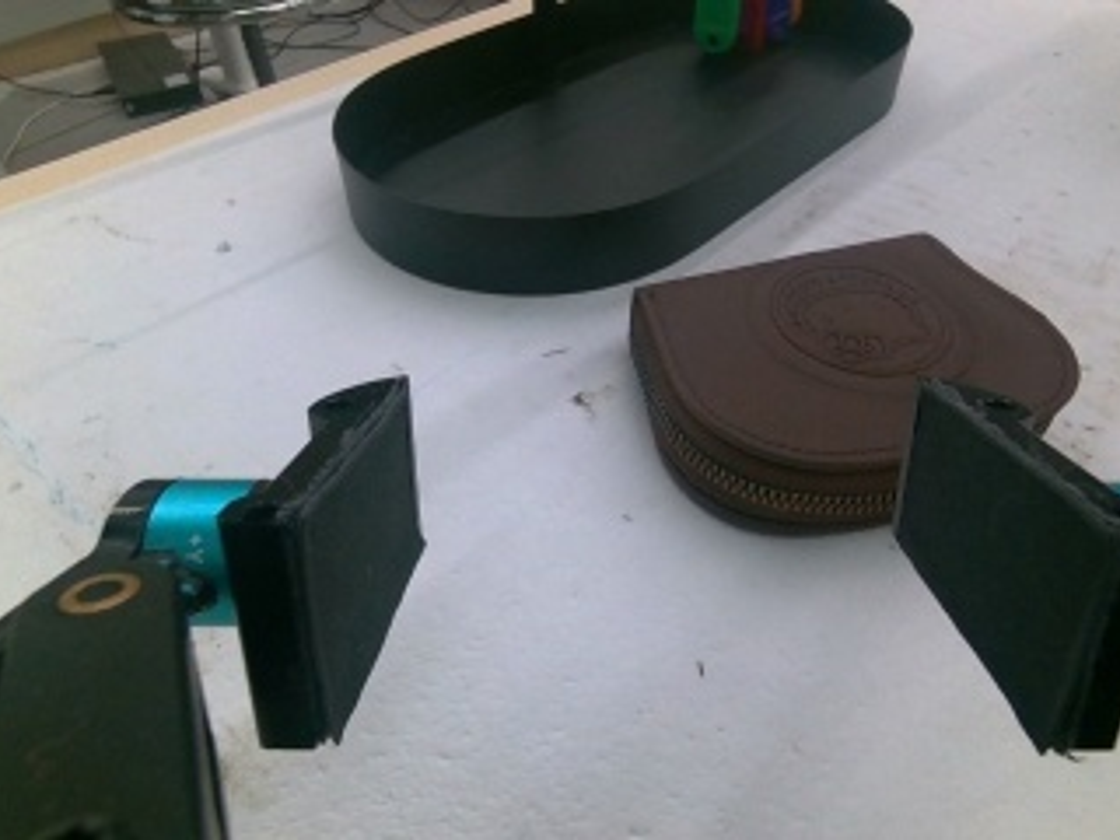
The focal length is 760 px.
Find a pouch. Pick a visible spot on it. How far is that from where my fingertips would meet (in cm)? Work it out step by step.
Where the fingertips would meet: at (660, 462), depth ≈ 11.2 cm
Pouch: at (855, 376), depth ≈ 18.5 cm
Forward = object depth − fingertip depth = 18.5 − 11.2 = 7.3 cm
Right of the fingertips ≈ 5.5 cm
Down from the fingertips ≈ -1.7 cm
Total distance = √(forward² + right² + down²) = √(7.3² + 5.5² + (-1.7)²) = 9.3 cm
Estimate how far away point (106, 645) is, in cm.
5.9
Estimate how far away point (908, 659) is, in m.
0.16
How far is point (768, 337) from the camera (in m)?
0.20
